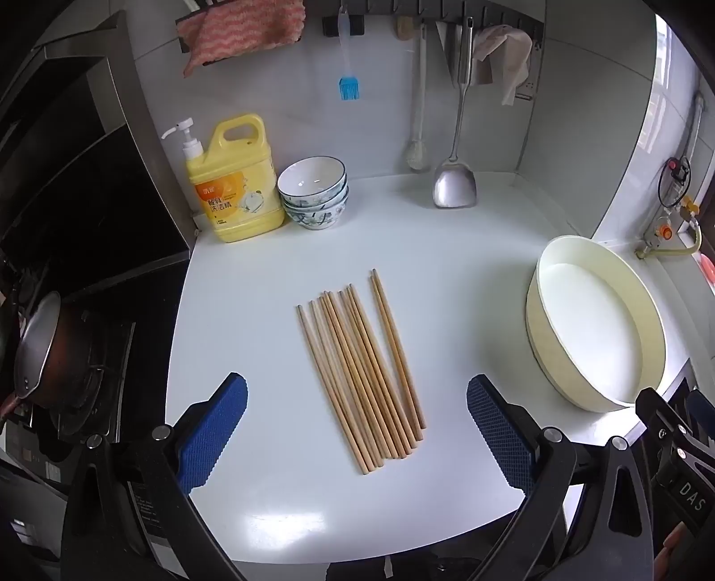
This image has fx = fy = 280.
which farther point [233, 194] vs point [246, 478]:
Point [233, 194].
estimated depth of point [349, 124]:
0.419 metres.
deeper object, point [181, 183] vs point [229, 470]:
Point [181, 183].
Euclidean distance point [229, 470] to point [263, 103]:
0.538 metres.
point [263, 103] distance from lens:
0.354 metres.
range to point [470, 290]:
0.388 metres.
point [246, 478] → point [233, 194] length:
0.410 metres.
